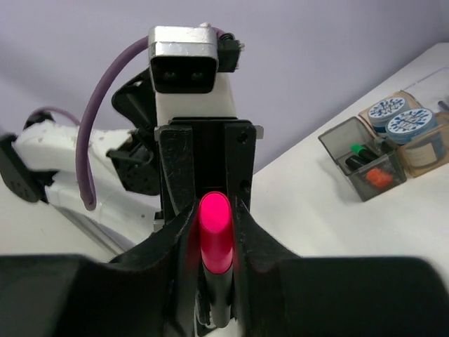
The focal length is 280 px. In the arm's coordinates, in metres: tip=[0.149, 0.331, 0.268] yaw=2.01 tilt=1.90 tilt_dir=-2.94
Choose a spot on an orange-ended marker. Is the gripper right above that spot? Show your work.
Orange-ended marker: at (379, 177)
Where the gripper would land: below the image
Error right in the image: about 0.134 m
Error up in the image: about 0.243 m
Image right, in the arm's axes = (cos(yaw), sin(yaw)) = (cos(2.01), sin(2.01)) = (-0.425, 0.905)
Image up, in the arm's axes = (-sin(yaw), cos(yaw)) = (-0.905, -0.425)
Move = error right * image right + error up * image up = 0.134 * (-0.425, 0.905) + 0.243 * (-0.905, -0.425) = (-0.277, 0.018) m
Goal = tip + move = (0.149, 0.331) + (-0.277, 0.018) = (-0.128, 0.349) m
Distance to move = sqrt((-0.277)^2 + 0.018^2) = 0.278 m
Lined up (within 0.02 m)? 0.278 >= 0.02, so no
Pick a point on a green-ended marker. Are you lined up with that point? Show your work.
Green-ended marker: at (359, 149)
Where the gripper would land: below the image
Error right in the image: about 0.147 m
Error up in the image: about 0.345 m
Image right, in the arm's axes = (cos(yaw), sin(yaw)) = (cos(2.01), sin(2.01)) = (-0.425, 0.905)
Image up, in the arm's axes = (-sin(yaw), cos(yaw)) = (-0.905, -0.425)
Move = error right * image right + error up * image up = 0.147 * (-0.425, 0.905) + 0.345 * (-0.905, -0.425) = (-0.375, -0.014) m
Goal = tip + move = (0.149, 0.331) + (-0.375, -0.014) = (-0.226, 0.317) m
Distance to move = sqrt((-0.375)^2 + (-0.014)^2) = 0.375 m
Lined up (within 0.02 m)? 0.375 >= 0.02, so no
